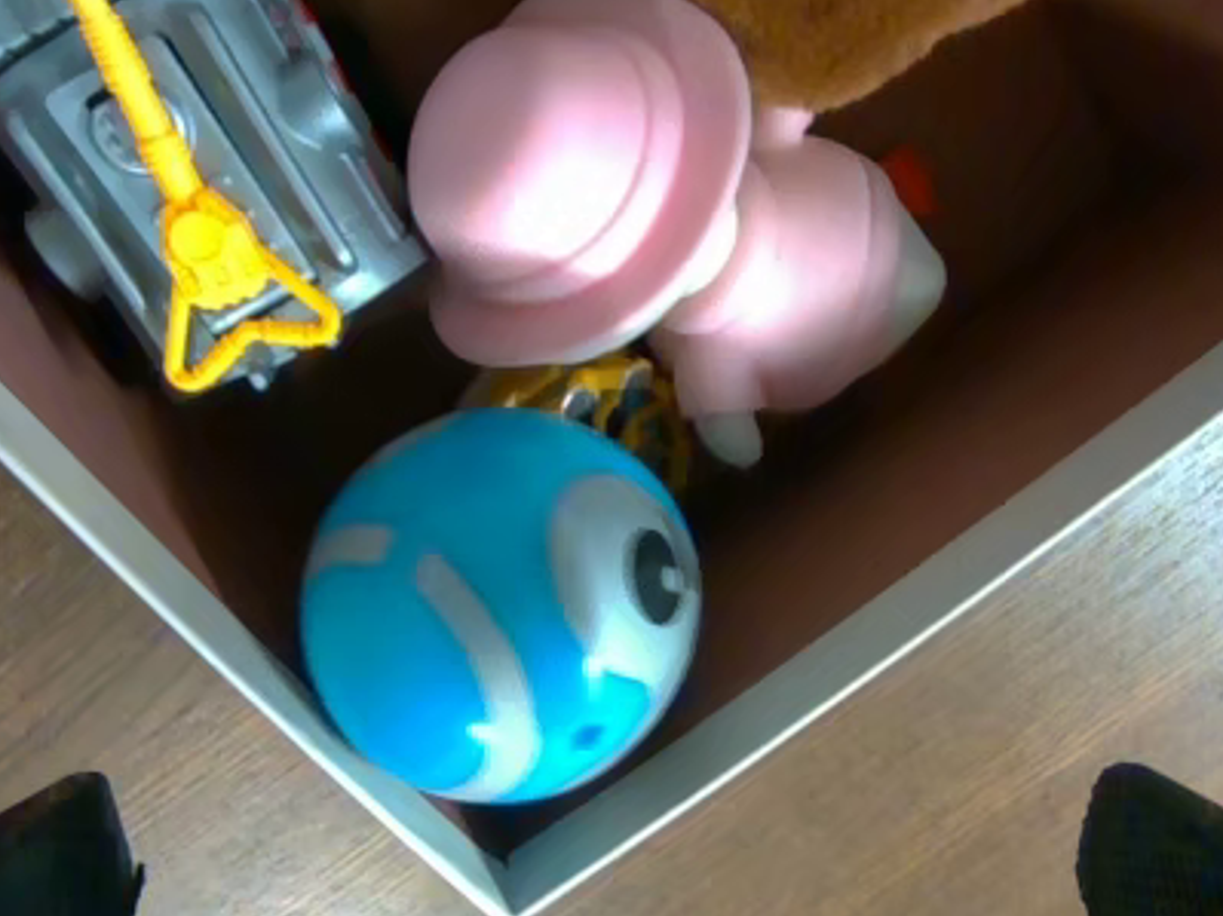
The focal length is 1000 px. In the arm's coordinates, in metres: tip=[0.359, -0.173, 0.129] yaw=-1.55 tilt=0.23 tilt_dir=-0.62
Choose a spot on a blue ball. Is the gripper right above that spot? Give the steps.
Blue ball: pixel (501, 605)
Going straight down, the gripper lands at: (571, 649)
Offset right in the image ≈ -0.009 m
Offset up in the image ≈ 0.005 m
Image right, in the arm's axes = (cos(yaw), sin(yaw)) = (cos(-1.55), sin(-1.55)) = (0.021, -1.000)
Image up, in the arm's axes = (-sin(yaw), cos(yaw)) = (1.000, 0.021)
Move = offset right * image right + offset up * image up = -0.009 * (0.021, -1.000) + 0.005 * (1.000, 0.021) = (0.005, 0.009) m
New position = tip + move = (0.359, -0.173) + (0.005, 0.009) = (0.364, -0.164) m
Distance to move = sqrt(0.005^2 + 0.009^2) = 0.010 m
Lined up (within 0.02 m)? 0.010 < 0.02, so yes
